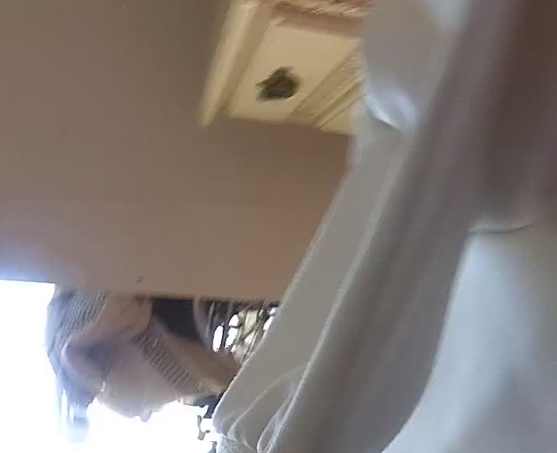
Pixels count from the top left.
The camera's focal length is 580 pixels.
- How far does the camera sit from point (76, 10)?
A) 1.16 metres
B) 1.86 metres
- A
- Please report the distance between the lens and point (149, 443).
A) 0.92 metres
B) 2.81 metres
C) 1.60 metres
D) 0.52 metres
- B
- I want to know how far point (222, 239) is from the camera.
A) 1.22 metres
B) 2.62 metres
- A
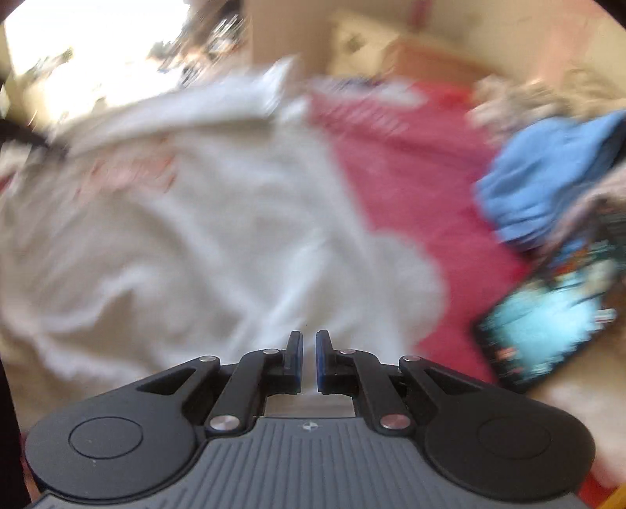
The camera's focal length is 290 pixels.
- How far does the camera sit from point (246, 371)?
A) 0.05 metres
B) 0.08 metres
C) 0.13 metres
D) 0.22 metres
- B
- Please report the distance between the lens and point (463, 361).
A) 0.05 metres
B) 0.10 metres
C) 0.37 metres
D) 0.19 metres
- D
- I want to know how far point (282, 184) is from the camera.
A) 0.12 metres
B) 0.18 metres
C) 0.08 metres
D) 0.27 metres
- D
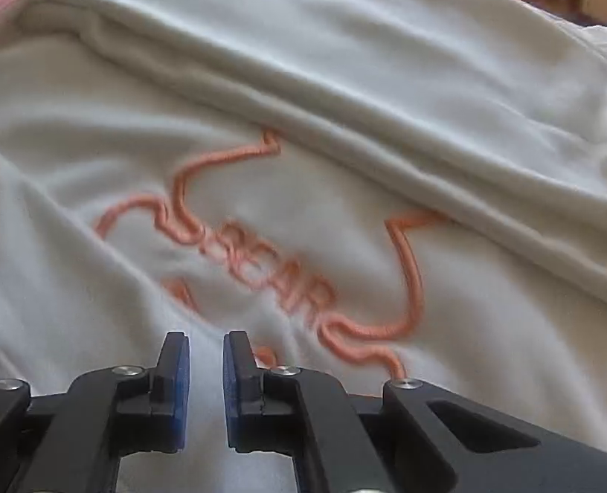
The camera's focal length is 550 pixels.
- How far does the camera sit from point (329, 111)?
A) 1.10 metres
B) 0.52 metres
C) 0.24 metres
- C
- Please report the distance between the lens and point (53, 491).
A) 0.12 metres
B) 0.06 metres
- B
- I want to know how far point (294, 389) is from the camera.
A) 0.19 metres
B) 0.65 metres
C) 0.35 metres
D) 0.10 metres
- D
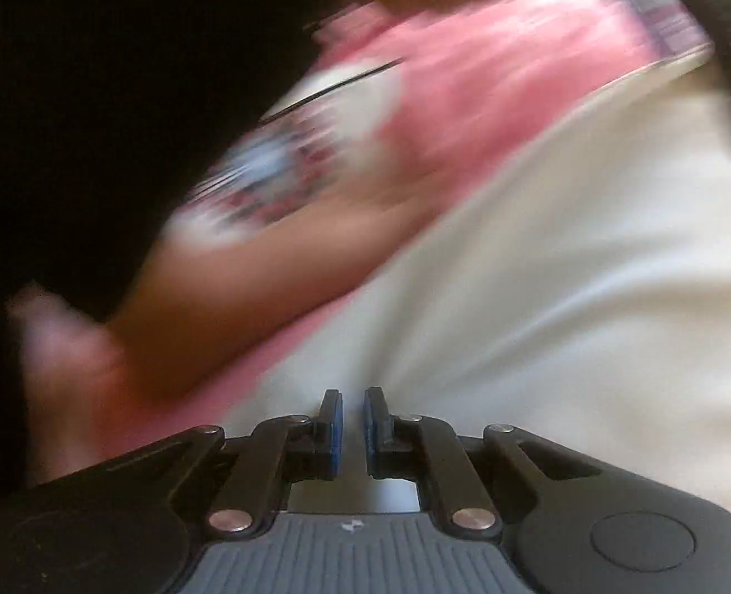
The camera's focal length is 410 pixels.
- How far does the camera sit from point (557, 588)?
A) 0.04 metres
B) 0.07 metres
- A
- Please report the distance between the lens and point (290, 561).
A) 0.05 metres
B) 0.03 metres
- A
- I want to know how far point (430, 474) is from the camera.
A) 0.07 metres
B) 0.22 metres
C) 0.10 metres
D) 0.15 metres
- A
